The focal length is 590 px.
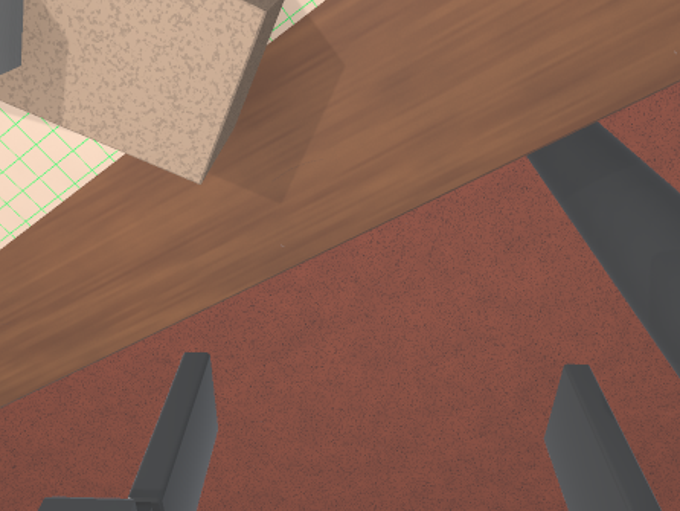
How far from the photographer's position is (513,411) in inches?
59.05

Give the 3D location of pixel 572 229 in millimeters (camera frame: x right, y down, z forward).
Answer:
(489, -54, 1239)

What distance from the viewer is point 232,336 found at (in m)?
1.405

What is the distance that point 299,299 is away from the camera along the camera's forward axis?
1348 millimetres

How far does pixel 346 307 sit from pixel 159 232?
1.043m

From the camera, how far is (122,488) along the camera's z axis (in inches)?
66.21

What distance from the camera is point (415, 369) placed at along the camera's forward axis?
144.1 cm

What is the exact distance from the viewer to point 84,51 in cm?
20.8

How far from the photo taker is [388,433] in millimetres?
1551

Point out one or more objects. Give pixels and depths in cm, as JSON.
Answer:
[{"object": "box", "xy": [104, 11], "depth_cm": 20.1}]

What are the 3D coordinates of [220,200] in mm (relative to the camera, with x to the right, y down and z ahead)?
(-63, -29, 315)

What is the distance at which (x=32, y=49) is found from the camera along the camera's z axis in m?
0.208
